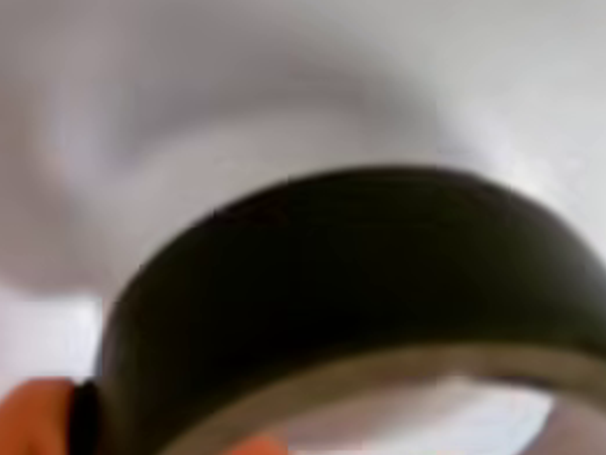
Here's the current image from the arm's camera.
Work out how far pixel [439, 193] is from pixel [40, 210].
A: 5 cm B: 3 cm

B

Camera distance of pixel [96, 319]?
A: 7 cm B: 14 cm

A

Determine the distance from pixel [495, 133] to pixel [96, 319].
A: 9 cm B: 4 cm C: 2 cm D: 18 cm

B

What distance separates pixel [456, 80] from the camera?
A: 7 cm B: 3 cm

A

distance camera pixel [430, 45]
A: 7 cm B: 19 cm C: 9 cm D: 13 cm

A

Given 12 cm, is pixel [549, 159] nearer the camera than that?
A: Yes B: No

A

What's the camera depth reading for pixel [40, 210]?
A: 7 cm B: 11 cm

A

